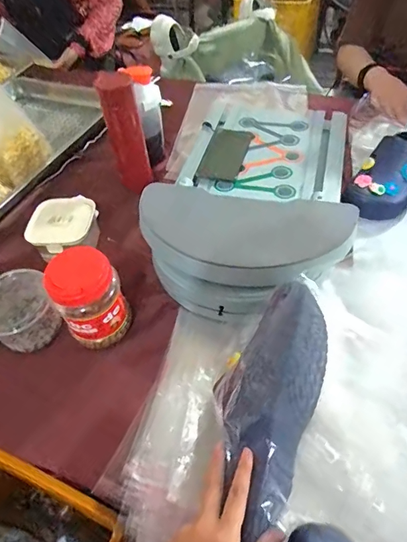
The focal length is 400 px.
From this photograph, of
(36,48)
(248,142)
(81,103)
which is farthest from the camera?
(36,48)

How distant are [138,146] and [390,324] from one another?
538 millimetres

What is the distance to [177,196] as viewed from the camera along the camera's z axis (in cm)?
59.1

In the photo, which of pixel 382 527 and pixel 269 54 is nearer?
pixel 382 527

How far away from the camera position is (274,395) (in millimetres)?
424

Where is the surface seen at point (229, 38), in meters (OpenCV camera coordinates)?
(0.085, -0.778, 1.341)

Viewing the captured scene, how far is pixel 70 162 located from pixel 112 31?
0.73 m

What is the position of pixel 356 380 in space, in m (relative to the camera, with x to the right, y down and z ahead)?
(0.205, 0.146, 0.535)

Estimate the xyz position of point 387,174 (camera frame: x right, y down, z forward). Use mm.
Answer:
(322, -169, 700)

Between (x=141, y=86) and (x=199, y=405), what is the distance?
1.896 ft

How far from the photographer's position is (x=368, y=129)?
88.1cm

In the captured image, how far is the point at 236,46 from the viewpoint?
1368 mm

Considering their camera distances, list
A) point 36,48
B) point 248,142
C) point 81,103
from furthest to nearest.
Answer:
1. point 36,48
2. point 81,103
3. point 248,142

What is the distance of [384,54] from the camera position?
1.03 metres

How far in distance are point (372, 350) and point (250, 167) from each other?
380 millimetres

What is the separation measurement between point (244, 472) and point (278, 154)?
22.15 inches

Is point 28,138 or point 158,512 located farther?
point 28,138

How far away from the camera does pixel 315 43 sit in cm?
217.8

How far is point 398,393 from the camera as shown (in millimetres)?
518

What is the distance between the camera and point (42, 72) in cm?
122.7

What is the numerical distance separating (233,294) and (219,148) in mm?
337

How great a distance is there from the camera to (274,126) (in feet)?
2.67

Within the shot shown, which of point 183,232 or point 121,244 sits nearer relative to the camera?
point 183,232
